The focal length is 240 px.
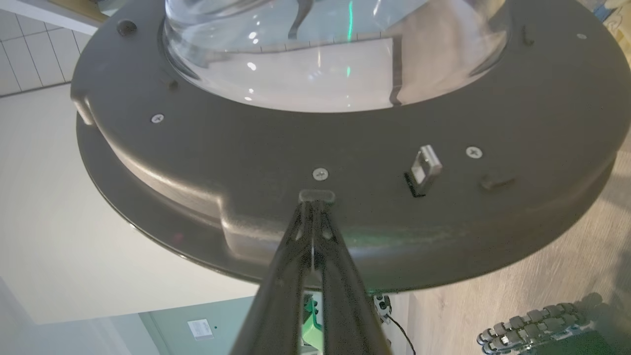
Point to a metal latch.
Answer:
(424, 168)

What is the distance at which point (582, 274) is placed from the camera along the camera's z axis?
1.355 feet
